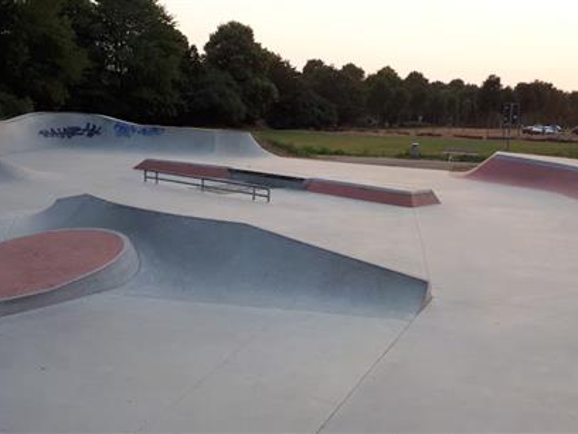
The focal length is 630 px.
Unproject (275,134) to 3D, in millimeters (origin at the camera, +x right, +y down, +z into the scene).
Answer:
(-1117, -6932, 52878)

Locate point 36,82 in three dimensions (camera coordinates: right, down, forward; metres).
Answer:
(-15.92, -8.43, 40.11)

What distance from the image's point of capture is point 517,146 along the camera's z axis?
126 ft

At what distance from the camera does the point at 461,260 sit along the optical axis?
925 centimetres

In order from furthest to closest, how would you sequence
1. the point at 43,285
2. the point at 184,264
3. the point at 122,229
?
the point at 122,229 → the point at 184,264 → the point at 43,285

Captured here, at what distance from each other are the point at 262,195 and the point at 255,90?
48.3 m

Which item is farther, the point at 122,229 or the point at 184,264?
the point at 122,229

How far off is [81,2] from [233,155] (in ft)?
95.8

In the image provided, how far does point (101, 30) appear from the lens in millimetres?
48615

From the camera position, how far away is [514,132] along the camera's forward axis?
6994 cm

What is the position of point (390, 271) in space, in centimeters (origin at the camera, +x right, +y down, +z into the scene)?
(120, 65, 748)

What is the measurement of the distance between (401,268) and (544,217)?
6.09 metres

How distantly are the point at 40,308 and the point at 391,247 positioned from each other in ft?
16.6

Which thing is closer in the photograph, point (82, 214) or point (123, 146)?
point (82, 214)

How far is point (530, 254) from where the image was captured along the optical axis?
9715 millimetres

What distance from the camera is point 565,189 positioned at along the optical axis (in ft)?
53.8

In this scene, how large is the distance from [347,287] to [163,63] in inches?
1785

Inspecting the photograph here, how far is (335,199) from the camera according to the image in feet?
47.0

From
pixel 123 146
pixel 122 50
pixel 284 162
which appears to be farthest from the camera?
pixel 122 50

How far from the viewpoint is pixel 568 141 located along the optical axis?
48.3 m

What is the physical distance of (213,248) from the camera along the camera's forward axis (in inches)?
359

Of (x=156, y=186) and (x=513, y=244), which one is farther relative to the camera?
(x=156, y=186)

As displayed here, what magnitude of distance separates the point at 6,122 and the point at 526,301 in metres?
24.1
